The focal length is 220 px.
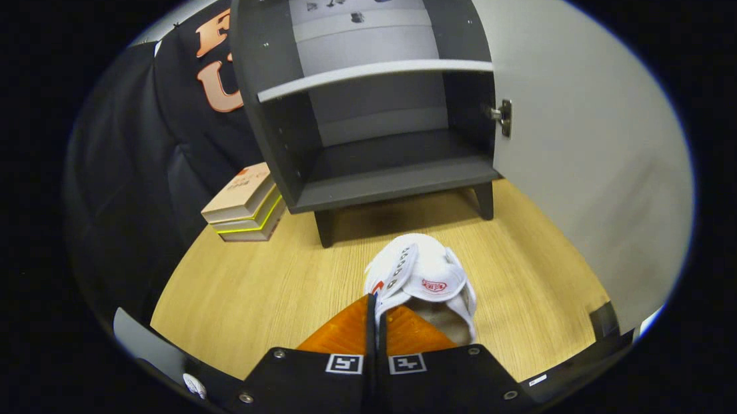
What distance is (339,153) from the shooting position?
512 mm

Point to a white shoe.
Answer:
(428,279)

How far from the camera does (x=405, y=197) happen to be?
519mm

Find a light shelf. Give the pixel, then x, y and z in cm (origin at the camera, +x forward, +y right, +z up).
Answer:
(371, 73), at (21.8, 0.2, 18.4)

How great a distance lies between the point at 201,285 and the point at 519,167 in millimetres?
691

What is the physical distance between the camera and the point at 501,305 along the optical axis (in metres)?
0.24

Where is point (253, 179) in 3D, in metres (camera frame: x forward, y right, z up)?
(0.522, -0.308, 0.085)

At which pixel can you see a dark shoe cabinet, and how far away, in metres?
(278, 92), 0.226 metres

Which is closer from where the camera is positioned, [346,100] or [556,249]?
[556,249]

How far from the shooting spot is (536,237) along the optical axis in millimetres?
322

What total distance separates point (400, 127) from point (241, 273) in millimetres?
567

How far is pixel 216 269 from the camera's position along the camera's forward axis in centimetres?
42.8

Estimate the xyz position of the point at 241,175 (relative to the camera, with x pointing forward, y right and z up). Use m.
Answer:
(0.579, -0.385, 0.108)

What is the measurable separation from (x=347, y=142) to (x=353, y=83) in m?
0.19

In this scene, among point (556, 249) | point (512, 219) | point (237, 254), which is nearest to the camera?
point (556, 249)

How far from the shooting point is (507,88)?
201 mm

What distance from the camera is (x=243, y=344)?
25.1 centimetres

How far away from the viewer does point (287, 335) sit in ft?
0.88

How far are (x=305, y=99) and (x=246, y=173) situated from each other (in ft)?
1.03

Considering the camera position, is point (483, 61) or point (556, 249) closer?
point (483, 61)
